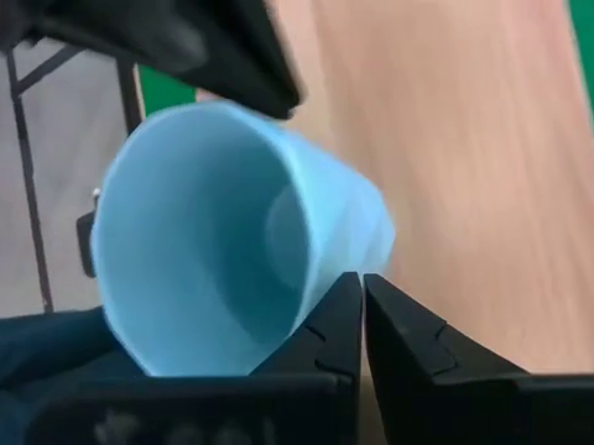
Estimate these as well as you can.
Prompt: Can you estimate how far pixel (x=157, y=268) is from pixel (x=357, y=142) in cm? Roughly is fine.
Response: As the crow flies, pixel (x=357, y=142) to pixel (x=157, y=268) is 11 cm.

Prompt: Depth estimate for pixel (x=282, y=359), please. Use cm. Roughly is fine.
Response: The distance from the camera to pixel (x=282, y=359) is 6 cm.

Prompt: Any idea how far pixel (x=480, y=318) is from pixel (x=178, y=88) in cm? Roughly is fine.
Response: Straight-line distance, pixel (x=480, y=318) to pixel (x=178, y=88): 27 cm.

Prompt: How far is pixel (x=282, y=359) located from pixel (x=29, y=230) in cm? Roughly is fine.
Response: Between pixel (x=282, y=359) and pixel (x=29, y=230), the distance is 232 cm.

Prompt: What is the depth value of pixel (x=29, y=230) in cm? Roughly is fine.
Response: Relative to the camera, pixel (x=29, y=230) sits at a depth of 201 cm.

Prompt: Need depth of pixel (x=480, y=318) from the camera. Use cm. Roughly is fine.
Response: Pixel (x=480, y=318) sits 17 cm from the camera.

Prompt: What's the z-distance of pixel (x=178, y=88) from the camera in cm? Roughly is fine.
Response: The distance from the camera to pixel (x=178, y=88) comes out to 32 cm.

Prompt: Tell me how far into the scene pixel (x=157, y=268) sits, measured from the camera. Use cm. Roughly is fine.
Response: The image puts pixel (x=157, y=268) at a depth of 14 cm.

